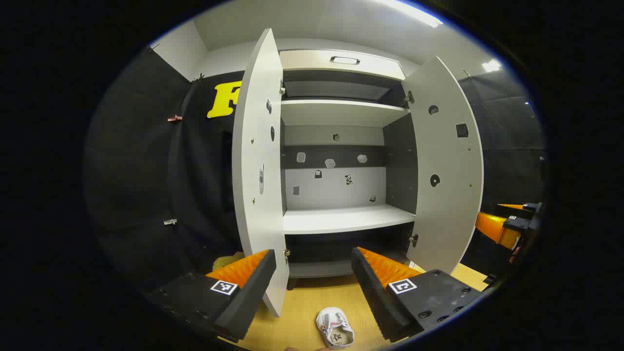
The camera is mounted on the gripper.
In this picture, how far from the camera is the tall pale shoe cabinet at [341, 112]? Answer in a sentence. -> From the viewpoint of this photo, the tall pale shoe cabinet at [341, 112] is 54.2 centimetres away.
Of the surface at [276, 141] and the surface at [255, 285], which lies nearer to the camera? Answer in a sentence. -> Between the surface at [276, 141] and the surface at [255, 285], the one that comes first in depth is the surface at [255, 285].
Along the viewing direction, how far away is the surface at [296, 273]? Answer in a sentence. -> The picture puts the surface at [296, 273] at a depth of 42.5 centimetres.
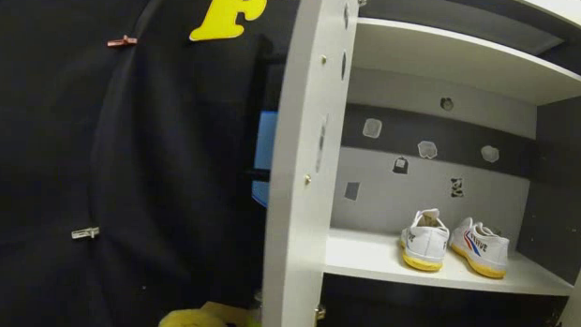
In this picture, how far from the camera is the shoe cabinet at [467, 55]? Answer in a sentence. -> From the viewpoint of this photo, the shoe cabinet at [467, 55] is 46.7 centimetres away.
Of the surface at [184, 107] and the surface at [294, 301], which lies nearer to the camera? Answer in a sentence. -> Between the surface at [184, 107] and the surface at [294, 301], the one that comes first in depth is the surface at [294, 301].
Along the viewing direction, how far away is the surface at [225, 25]? Answer in a sentence. -> The picture puts the surface at [225, 25] at a depth of 85.7 centimetres.
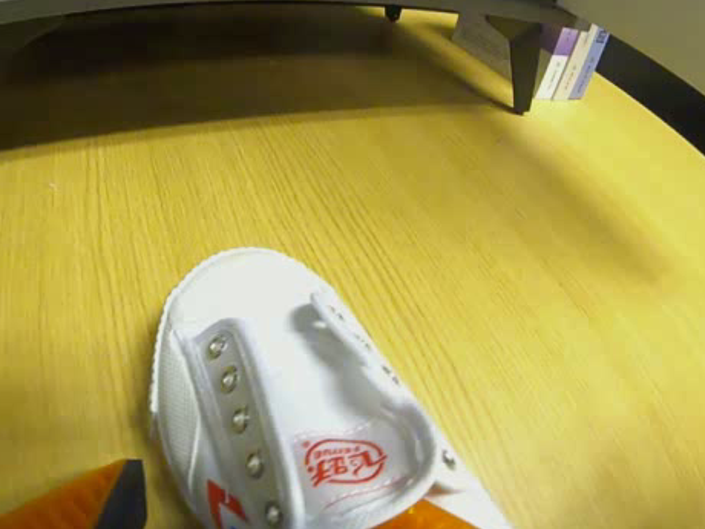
In this picture, how far from the camera is the white shoe at [298, 431]? Answer in a sentence. -> From the viewpoint of this photo, the white shoe at [298, 431] is 13.8 centimetres away.
Of the surface at [2, 181] and the surface at [140, 450], which lies nearer to the camera? Answer in a sentence. -> Between the surface at [2, 181] and the surface at [140, 450], the one that comes first in depth is the surface at [140, 450].
Along the viewing direction, how far away is the surface at [218, 46]? Answer in a sentence. -> The picture puts the surface at [218, 46] at a depth of 39.4 centimetres.
